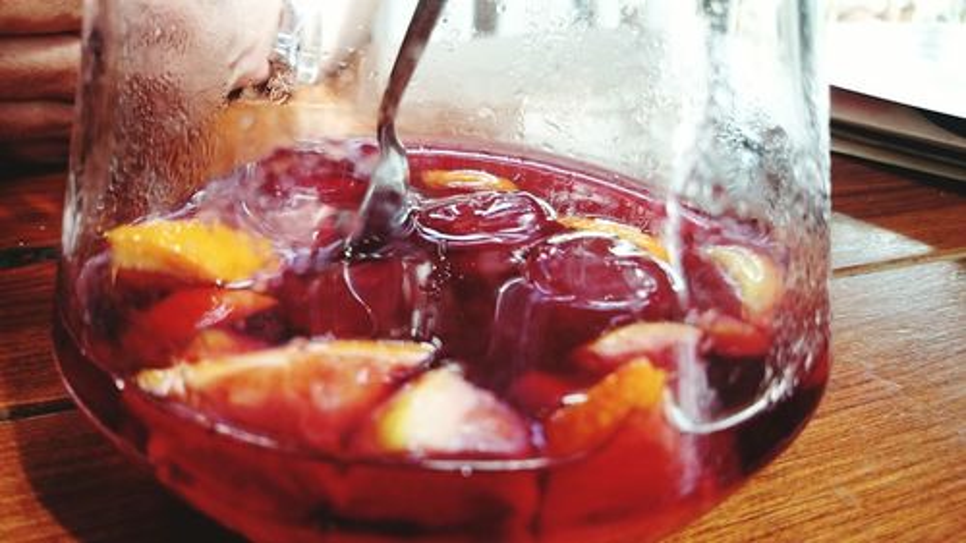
How long is it, the fruit slice at pixel (290, 387)? (Unit: centimeters) 6.1
